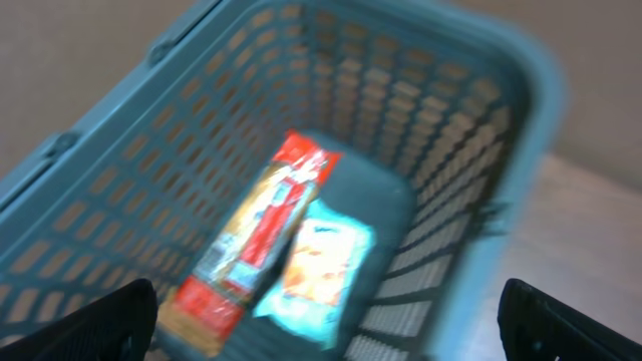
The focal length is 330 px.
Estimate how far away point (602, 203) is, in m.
0.496
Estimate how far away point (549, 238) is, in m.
0.475
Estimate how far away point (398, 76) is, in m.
0.339
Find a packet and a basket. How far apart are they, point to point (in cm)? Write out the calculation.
Packet: at (304, 301), depth: about 30.4 cm
Basket: at (417, 85), depth: about 33.4 cm
Gap in the image plane: about 24.0 cm
Depth gap = 33.4 - 30.4 = 3.0 cm
Total distance = sqrt(gap in the image plane^2 + depth gap^2) = sqrt(24.0^2 + 3.0^2) = 24.2 cm
